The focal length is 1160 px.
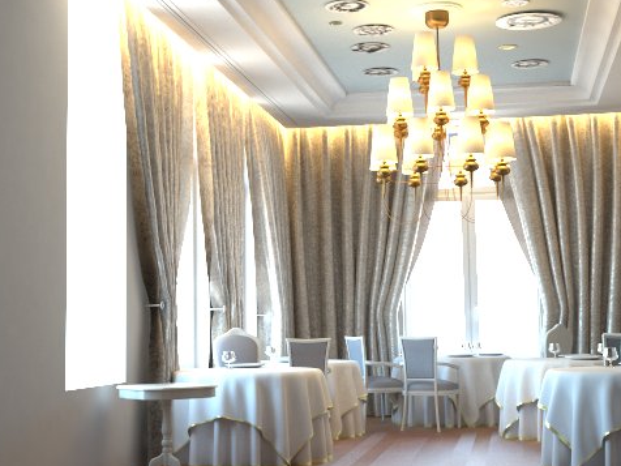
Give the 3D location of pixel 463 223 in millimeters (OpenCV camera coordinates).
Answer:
(2164, -133, 16436)

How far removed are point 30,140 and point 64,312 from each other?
138 cm

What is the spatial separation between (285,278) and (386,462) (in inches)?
221

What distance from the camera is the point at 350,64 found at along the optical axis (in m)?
13.7

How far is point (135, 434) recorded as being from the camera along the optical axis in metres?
10.3

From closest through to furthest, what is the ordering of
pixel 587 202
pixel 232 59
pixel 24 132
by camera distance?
pixel 24 132, pixel 232 59, pixel 587 202

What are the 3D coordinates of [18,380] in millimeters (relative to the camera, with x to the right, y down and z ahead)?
(-1994, 1007, 7885)

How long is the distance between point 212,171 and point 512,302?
11.3 meters

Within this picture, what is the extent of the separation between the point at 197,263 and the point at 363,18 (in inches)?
131

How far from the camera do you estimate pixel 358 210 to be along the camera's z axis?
16483 mm

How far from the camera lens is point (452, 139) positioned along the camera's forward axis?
11.8m

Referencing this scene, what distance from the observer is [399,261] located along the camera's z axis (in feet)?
52.4

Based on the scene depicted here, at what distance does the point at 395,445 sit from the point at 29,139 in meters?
5.57

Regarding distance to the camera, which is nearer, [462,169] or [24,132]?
[24,132]

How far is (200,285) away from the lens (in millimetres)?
12936

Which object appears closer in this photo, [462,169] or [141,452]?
[141,452]

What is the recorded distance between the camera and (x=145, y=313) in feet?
35.0

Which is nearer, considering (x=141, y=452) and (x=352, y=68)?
(x=141, y=452)

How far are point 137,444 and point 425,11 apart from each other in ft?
16.2

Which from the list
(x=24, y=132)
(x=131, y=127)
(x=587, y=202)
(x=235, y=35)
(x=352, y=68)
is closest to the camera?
(x=24, y=132)

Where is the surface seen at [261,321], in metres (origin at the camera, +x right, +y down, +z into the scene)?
(-0.65, 1.17, 15.31)

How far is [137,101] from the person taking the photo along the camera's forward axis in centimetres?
1024

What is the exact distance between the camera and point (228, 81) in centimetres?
1374
